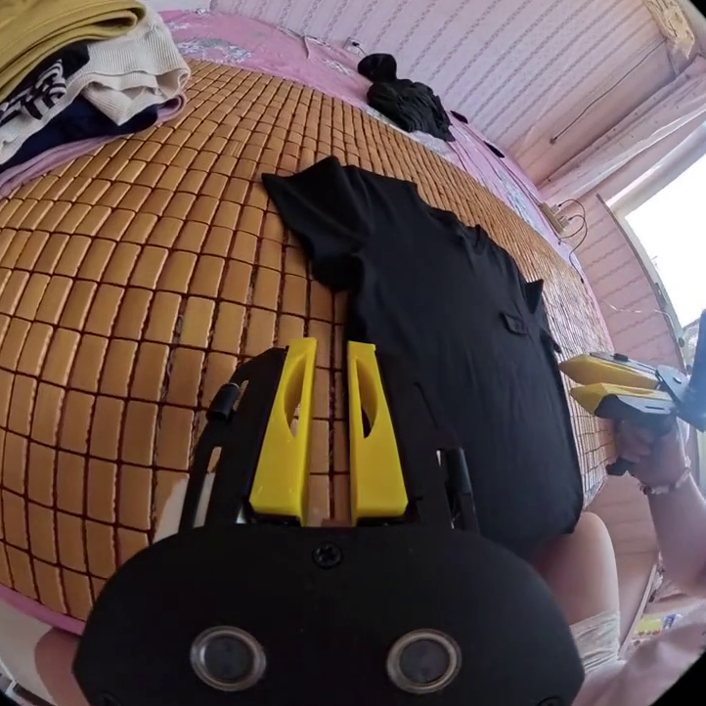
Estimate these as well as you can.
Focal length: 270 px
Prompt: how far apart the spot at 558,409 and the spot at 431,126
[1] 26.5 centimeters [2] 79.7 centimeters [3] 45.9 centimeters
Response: 2

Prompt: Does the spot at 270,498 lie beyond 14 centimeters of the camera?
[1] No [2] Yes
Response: 1

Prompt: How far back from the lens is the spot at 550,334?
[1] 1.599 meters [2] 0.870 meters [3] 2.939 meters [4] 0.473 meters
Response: 4

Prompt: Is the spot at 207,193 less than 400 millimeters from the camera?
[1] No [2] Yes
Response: 2

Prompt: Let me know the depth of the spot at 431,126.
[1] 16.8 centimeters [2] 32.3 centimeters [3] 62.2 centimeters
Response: 3

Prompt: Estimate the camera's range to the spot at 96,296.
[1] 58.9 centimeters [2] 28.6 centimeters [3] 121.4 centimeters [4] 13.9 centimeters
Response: 4

